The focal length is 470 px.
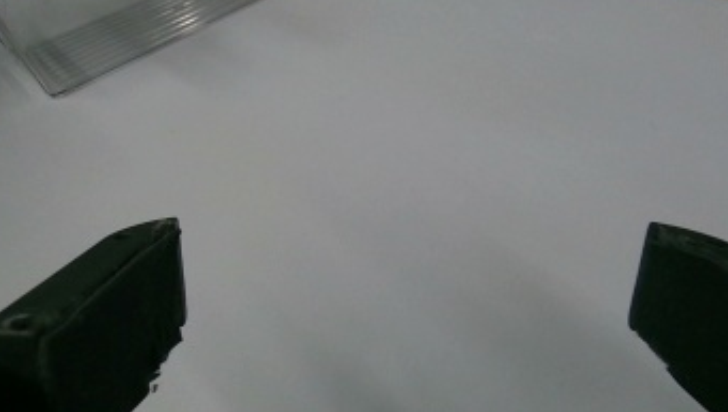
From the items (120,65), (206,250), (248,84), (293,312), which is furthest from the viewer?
(120,65)

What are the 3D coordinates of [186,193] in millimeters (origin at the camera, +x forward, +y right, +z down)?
(244, -93, -7)

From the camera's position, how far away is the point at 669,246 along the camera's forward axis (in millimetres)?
81

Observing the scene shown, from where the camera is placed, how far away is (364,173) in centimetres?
23.9

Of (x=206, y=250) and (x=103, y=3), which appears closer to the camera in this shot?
(x=206, y=250)

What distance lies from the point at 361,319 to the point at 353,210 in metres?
0.058

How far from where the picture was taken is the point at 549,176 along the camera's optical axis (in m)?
0.223

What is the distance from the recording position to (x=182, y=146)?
0.270 meters

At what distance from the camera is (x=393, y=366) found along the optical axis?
171 mm

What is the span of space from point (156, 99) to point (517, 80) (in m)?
0.231

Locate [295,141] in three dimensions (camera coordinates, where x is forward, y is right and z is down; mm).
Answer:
(261, -38, -36)

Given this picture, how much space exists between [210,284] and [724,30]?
338mm

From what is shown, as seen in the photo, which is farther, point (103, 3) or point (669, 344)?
point (103, 3)

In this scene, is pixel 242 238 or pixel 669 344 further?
pixel 242 238

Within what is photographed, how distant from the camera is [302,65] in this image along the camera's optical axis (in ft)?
1.031

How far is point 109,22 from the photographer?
1.217 feet

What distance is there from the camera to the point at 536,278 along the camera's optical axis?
0.617ft

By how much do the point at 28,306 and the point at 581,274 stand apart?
0.601ft

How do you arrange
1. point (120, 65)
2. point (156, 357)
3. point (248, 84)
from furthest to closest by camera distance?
point (120, 65) > point (248, 84) > point (156, 357)

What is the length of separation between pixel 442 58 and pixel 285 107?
4.24 inches

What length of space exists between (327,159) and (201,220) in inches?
2.83

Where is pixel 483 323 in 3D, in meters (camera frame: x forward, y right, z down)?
(0.178, 0.046, 0.045)

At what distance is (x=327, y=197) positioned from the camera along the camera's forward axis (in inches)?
9.08
